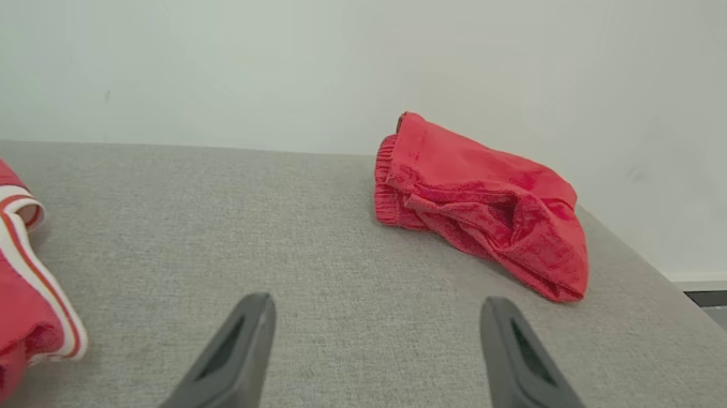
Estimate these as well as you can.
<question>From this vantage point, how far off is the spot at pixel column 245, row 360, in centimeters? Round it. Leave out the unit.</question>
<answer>9</answer>
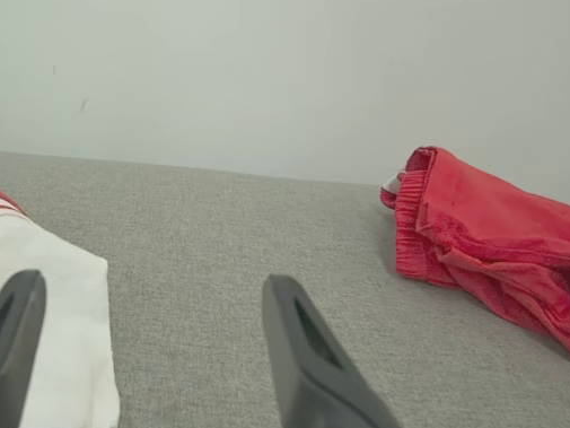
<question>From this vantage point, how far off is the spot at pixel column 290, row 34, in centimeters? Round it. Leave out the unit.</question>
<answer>62</answer>
